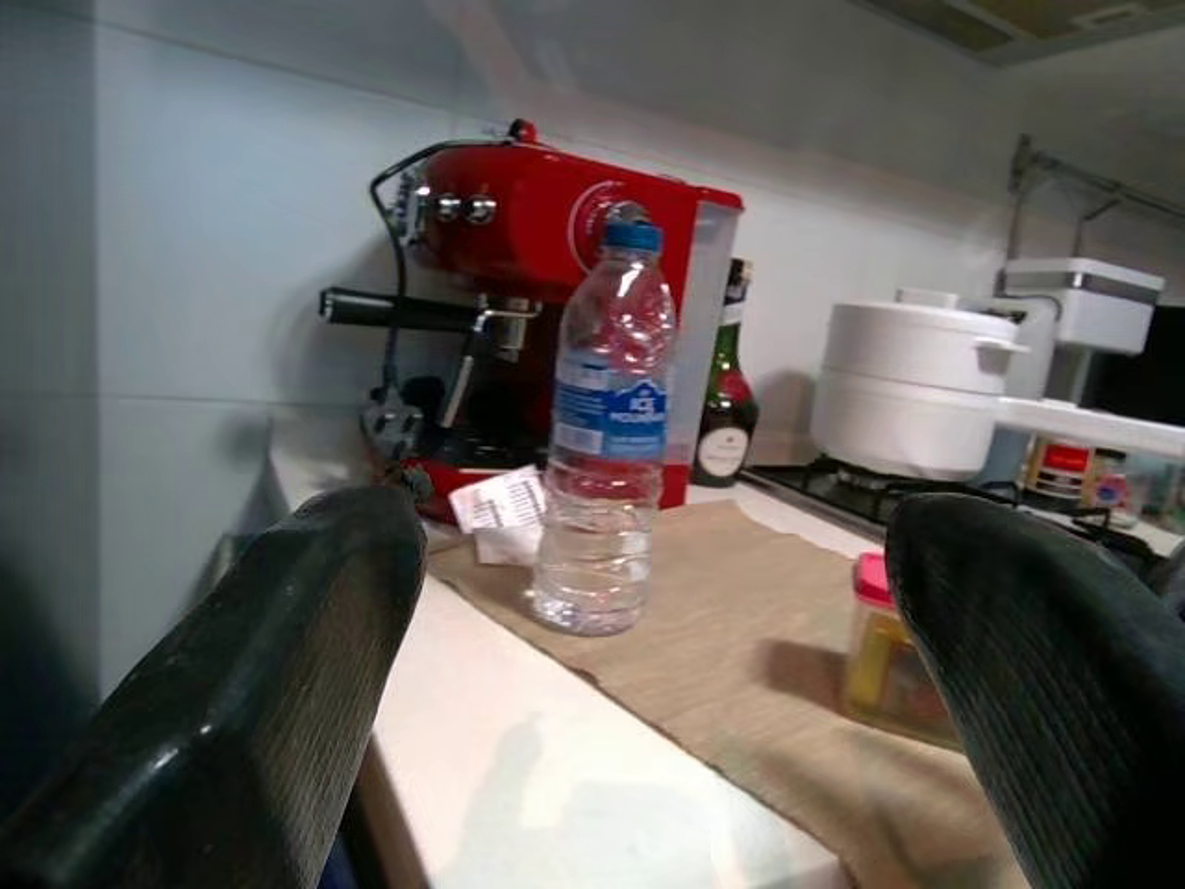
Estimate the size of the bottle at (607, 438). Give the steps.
Physical size ≈ 21.5 cm
Opposite edges: (587, 633), (630, 224)
Apparent size = √((630 - 587)² + (633 - 224)²) = 411 px
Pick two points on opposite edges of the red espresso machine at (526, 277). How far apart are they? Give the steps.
Physical size ≈ 24.1 cm
Opposite edges: (486, 477), (552, 148)
Apparent size = √((552 - 486)² + (477 - 148)²) = 336 px
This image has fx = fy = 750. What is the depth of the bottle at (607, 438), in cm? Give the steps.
Distance from the camera = focal length × physical size / apparent size = 750 × 21.5 / 411 = 39.2 cm
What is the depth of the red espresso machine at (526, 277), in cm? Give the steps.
Distance from the camera = focal length × physical size / apparent size = 750 × 24.1 / 336 = 53.8 cm
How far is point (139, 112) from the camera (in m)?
0.59
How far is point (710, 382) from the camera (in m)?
0.80
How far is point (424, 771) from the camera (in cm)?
27.7
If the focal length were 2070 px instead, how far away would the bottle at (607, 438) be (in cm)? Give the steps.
Distance from the camera = focal length × physical size / apparent size = 2070 × 21.5 / 411 = 108.3 cm
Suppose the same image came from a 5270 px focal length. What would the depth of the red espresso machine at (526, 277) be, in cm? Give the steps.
Distance from the camera = focal length × physical size / apparent size = 5270 × 24.1 / 336 = 378.0 cm
